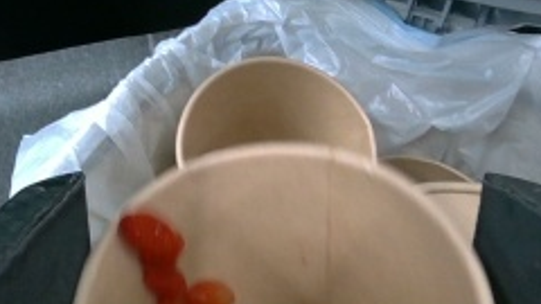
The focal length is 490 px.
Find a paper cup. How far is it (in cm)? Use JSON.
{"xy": [269, 100], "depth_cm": 20.2}
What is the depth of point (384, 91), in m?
0.205
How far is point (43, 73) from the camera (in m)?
1.498
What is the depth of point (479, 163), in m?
0.216
